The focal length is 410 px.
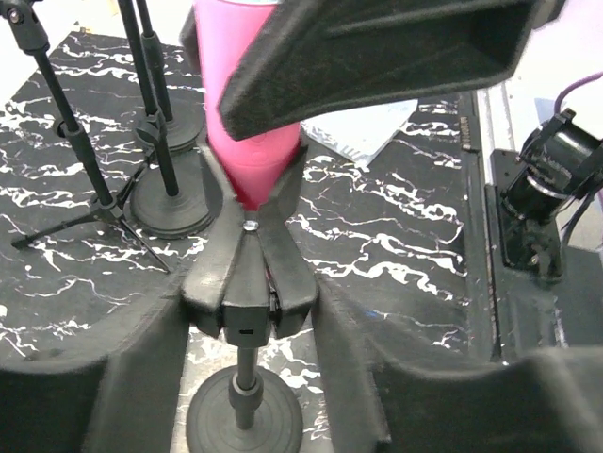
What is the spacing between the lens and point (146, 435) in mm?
84

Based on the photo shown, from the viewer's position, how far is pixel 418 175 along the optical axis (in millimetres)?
591

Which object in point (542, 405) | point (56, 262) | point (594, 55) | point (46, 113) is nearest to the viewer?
point (542, 405)

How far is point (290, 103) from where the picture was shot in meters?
0.11

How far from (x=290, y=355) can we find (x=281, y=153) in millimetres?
329

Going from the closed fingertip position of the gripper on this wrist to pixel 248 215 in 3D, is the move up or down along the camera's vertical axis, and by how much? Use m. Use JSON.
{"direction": "up", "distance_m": 0.023}

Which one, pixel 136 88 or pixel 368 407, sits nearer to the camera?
pixel 368 407

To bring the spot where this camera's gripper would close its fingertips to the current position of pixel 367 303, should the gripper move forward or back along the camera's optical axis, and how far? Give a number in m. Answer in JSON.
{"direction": "forward", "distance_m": 0.322}

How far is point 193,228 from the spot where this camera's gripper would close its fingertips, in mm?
363

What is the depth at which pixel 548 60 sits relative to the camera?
706 mm

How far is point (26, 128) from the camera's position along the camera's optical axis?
1.872 ft

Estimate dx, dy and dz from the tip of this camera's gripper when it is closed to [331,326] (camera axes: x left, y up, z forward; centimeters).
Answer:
(-2.7, -0.7, -4.0)

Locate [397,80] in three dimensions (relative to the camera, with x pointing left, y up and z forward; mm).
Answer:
(-27, 41, 119)

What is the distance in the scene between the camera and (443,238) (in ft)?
1.75

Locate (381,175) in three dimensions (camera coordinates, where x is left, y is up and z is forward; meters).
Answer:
(-0.109, 0.071, 0.584)

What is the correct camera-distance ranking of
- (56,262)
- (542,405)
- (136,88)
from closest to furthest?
1. (542,405)
2. (56,262)
3. (136,88)

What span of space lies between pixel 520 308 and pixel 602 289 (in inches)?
4.18

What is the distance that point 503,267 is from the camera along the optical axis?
0.52 metres

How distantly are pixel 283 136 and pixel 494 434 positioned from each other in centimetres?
10.5

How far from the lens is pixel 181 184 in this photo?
0.52 m

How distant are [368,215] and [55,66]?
58.7 centimetres

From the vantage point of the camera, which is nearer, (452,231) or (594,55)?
(452,231)

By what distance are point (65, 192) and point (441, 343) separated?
0.50m

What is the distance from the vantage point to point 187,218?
0.49m

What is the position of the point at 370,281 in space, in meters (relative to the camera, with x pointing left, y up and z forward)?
(-0.080, -0.064, 0.486)

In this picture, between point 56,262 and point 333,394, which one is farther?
point 56,262

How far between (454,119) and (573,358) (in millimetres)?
690
